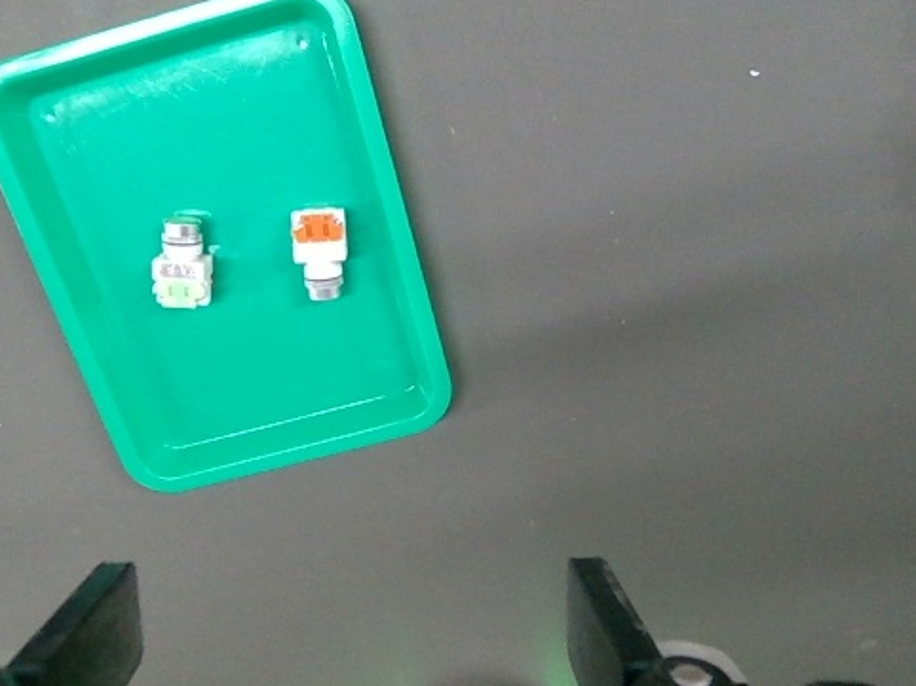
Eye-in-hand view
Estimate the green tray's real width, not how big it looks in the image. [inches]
~10.5 inches.
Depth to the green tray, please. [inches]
~20.4 inches.
